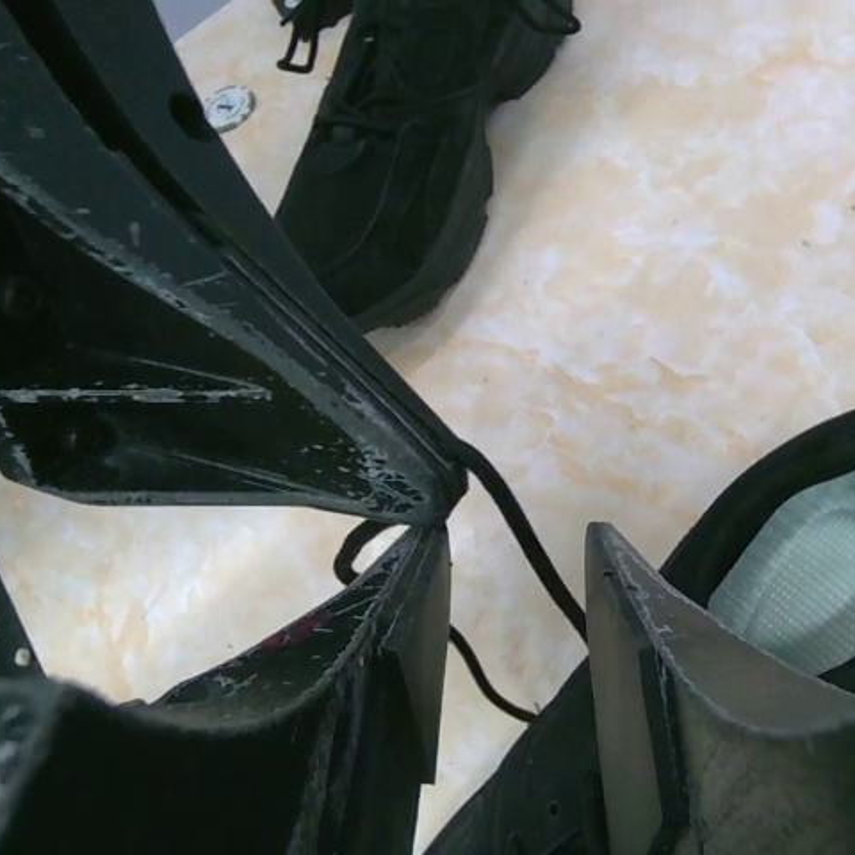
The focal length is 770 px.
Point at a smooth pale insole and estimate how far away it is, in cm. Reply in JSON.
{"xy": [813, 595], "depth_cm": 22.9}
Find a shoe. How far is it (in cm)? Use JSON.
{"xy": [440, 57], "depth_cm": 36.5}
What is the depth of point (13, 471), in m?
0.146
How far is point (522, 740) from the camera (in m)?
0.236
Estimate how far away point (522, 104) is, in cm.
44.6
